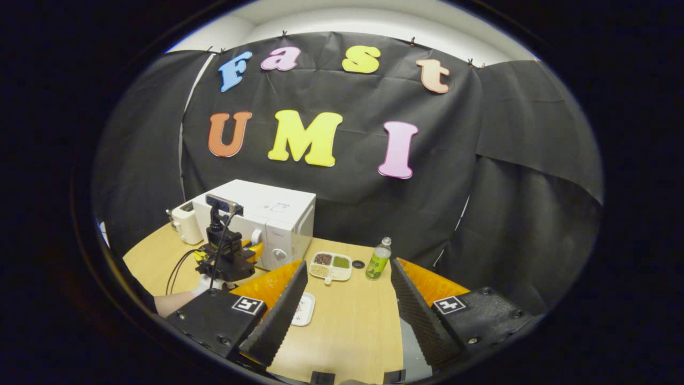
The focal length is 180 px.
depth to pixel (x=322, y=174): 82.1 centimeters
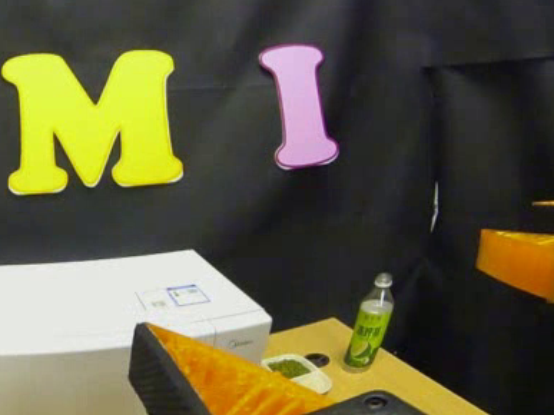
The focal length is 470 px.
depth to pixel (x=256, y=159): 94.2 centimeters
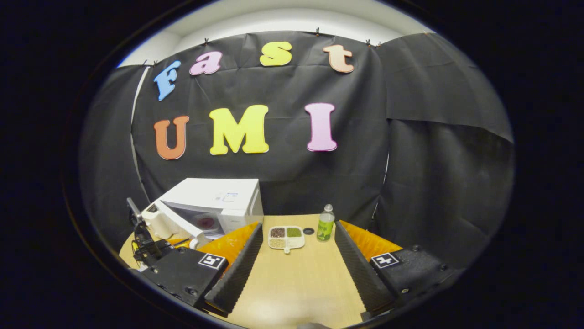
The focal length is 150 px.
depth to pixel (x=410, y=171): 63.5 centimeters
